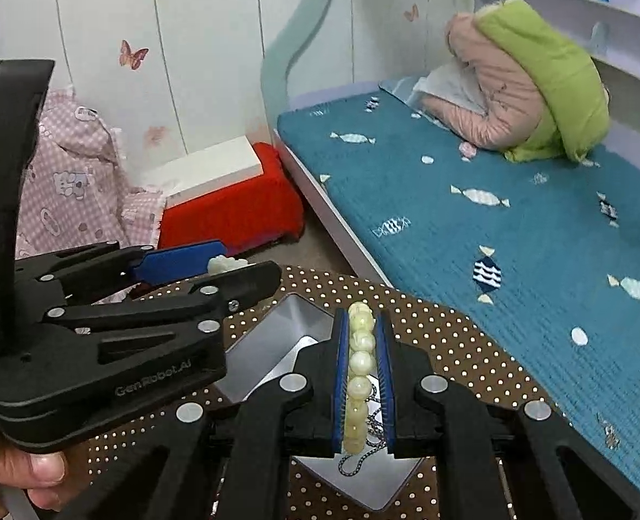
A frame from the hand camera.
What depth would a depth sensor at the camera report for the point at (x=592, y=64)?
Approx. 71.8 cm.
How much is the distance from the point at (x=318, y=119) to the point at (x=326, y=20)?
Approx. 44.1 cm.
quick check: the point at (x=269, y=10) or the point at (x=394, y=32) closer to cam?
The point at (x=269, y=10).
Measure the point at (x=269, y=10) to the point at (x=183, y=237), straight line.
Approx. 94.0 cm.
Please tell me the depth of the point at (x=213, y=130) as seen from the camera.
Approx. 130.2 cm.
